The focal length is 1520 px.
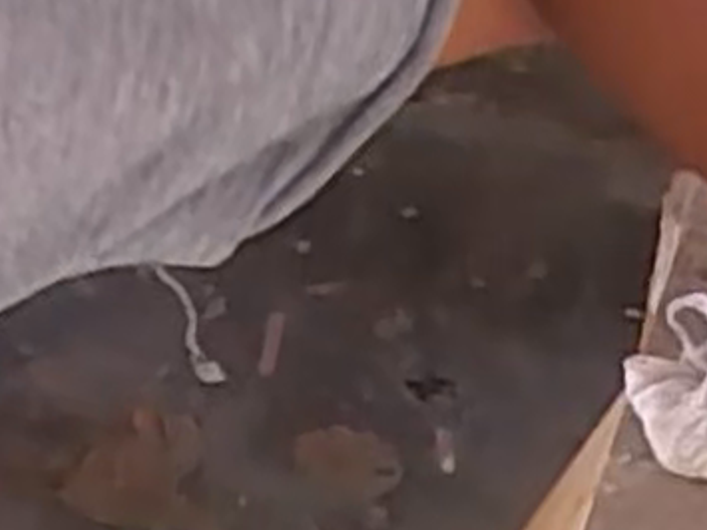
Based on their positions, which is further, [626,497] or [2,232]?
[626,497]

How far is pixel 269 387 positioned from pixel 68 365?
0.913ft

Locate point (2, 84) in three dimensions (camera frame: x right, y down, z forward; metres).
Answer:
(-0.047, -0.024, 0.212)

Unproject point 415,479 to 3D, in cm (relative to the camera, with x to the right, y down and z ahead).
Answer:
(8.5, 29.4, 209.1)

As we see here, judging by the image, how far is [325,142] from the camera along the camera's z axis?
0.821 feet

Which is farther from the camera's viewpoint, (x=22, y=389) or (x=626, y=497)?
(x=22, y=389)

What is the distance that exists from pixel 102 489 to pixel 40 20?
1859 mm

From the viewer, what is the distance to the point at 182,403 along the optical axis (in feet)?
6.859

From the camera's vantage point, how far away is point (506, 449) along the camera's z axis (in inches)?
83.48

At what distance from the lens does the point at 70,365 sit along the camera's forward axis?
2.154 m

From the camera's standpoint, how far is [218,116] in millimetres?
227

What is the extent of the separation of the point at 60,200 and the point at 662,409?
0.670 metres

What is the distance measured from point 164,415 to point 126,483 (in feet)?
0.351

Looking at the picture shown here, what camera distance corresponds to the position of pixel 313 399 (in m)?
2.133

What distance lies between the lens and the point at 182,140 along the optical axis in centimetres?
23.0

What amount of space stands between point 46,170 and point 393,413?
191.1 cm

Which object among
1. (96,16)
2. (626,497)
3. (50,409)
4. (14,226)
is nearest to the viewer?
(96,16)

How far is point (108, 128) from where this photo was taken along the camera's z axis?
0.225m

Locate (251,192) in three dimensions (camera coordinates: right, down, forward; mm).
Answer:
(-17, -12, 261)

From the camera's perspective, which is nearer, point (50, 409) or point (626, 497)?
point (626, 497)

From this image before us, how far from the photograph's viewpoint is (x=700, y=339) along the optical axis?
900 millimetres

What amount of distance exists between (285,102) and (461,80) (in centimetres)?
256.0

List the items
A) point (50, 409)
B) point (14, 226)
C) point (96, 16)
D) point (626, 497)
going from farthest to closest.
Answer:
point (50, 409) > point (626, 497) > point (14, 226) > point (96, 16)
